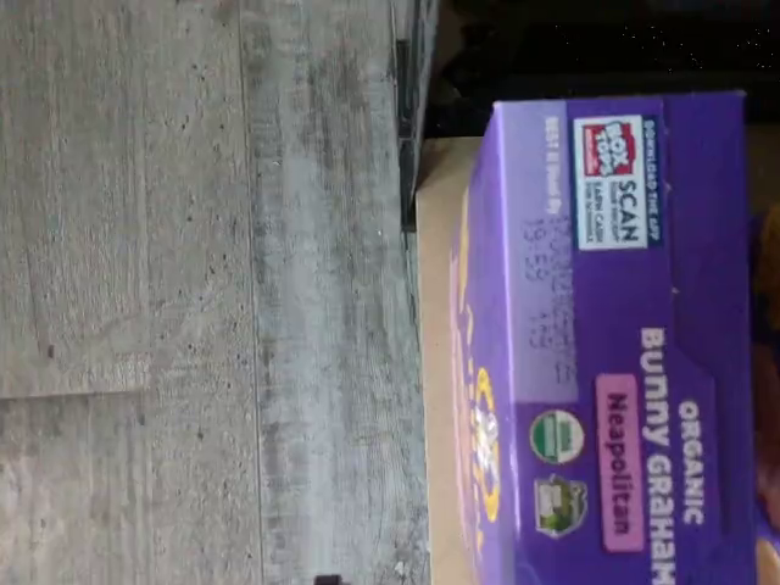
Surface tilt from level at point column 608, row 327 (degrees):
5
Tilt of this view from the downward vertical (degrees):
5
